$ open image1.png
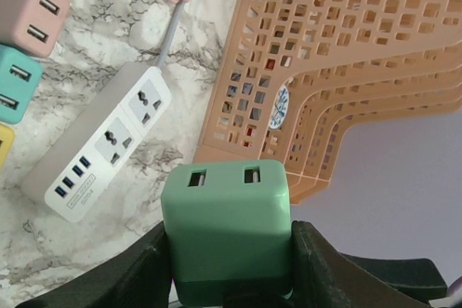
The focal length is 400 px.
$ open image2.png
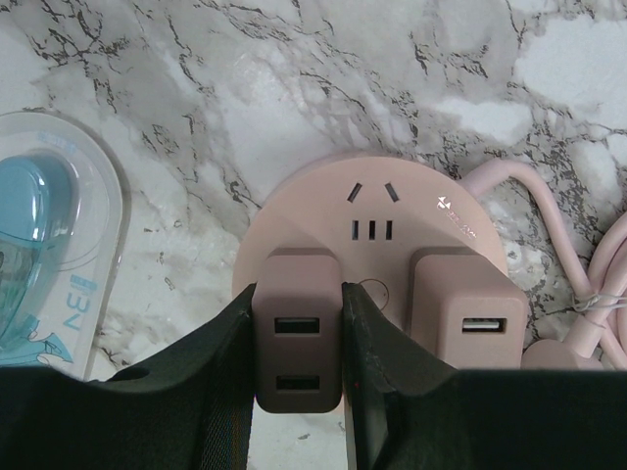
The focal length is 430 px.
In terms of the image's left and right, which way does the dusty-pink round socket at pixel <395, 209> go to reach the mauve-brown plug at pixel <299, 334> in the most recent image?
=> Left.
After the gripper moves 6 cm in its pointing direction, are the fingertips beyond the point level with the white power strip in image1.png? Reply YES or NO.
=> NO.
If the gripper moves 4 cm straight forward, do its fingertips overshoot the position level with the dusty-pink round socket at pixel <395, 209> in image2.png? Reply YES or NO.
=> YES.
